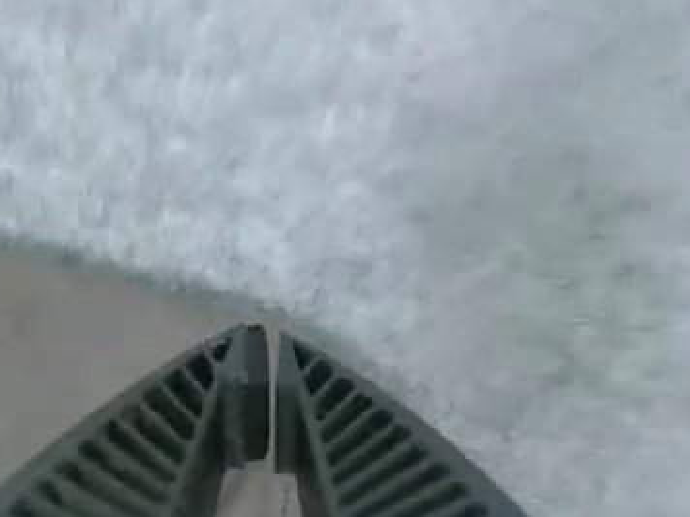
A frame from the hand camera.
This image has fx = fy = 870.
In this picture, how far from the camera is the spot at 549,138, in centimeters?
27.7 cm
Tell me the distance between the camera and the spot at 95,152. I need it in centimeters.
24.5 cm
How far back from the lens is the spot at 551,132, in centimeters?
27.7 cm
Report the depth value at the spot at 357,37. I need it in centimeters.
26.2 cm
